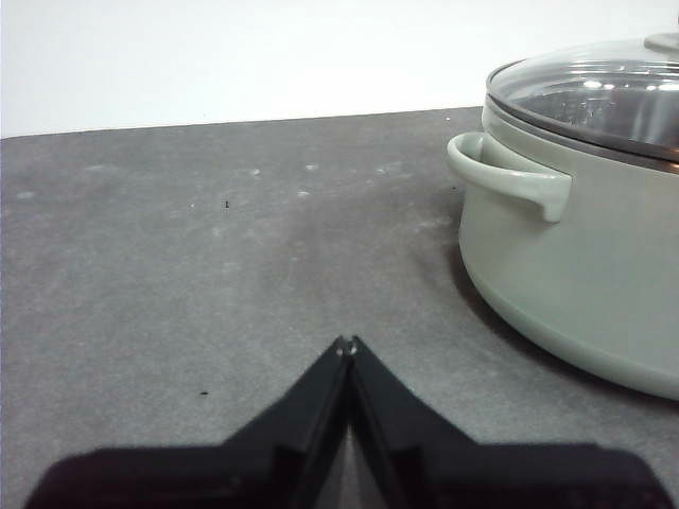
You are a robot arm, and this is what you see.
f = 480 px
Q: Work out how far the point at (445, 305) is from the camera's viewpoint.
A. 200 millimetres B. 343 millimetres C. 587 millimetres
A: B
Q: Does the camera see the point at (292, 92) from a shorter distance than the point at (225, 218)?
A. No B. Yes
A: A
Q: Find how much deeper the point at (309, 217) is than the point at (276, 355) in this image.
A. 255 millimetres B. 159 millimetres
A: B
Q: the point at (79, 237) further than 200 millimetres from cam
A. No B. Yes
A: B
Q: how far away is the point at (300, 86) from the point at (225, 218)
A. 188 millimetres B. 102 millimetres C. 349 millimetres
A: C
Q: What's the camera's distance to the point at (300, 86)?
A. 731 millimetres B. 400 millimetres
A: A
